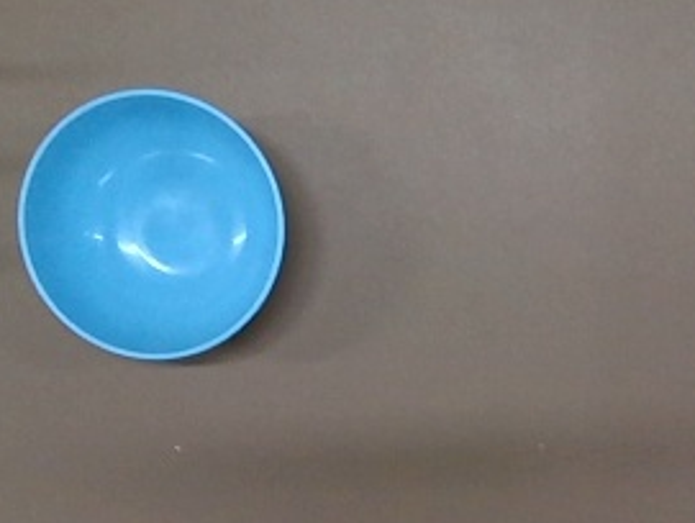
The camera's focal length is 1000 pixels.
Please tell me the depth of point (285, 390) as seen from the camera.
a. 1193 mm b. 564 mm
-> b
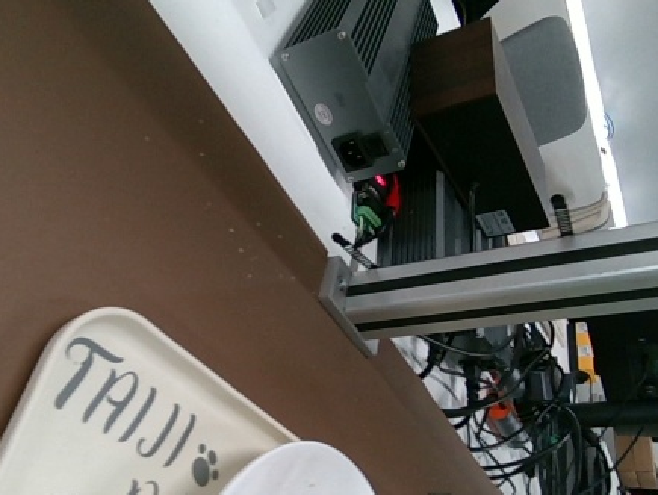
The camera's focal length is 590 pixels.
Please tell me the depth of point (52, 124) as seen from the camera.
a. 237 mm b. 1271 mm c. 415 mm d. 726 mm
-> a
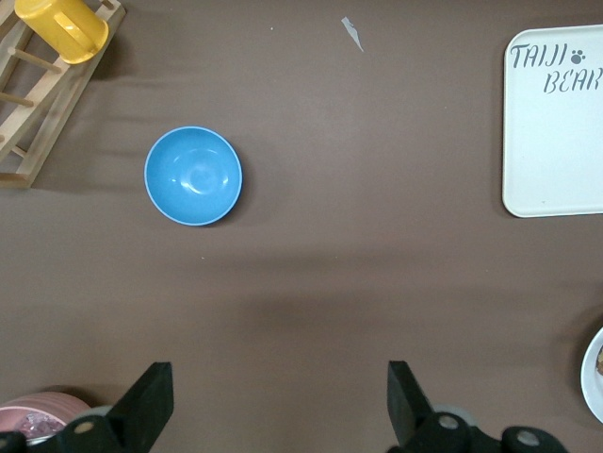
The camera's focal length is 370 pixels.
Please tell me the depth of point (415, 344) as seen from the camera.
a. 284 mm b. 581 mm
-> b
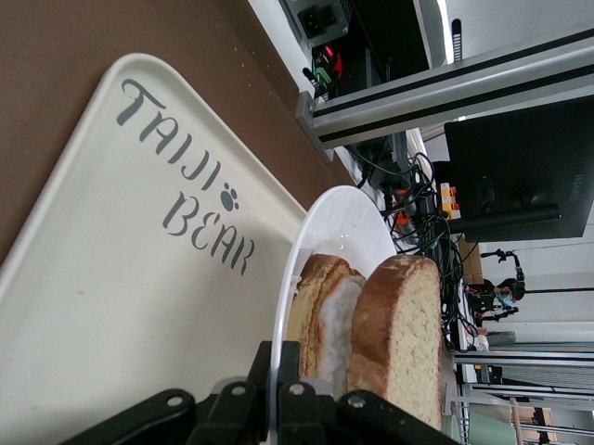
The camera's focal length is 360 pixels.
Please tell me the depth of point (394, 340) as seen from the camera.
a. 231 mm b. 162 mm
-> b
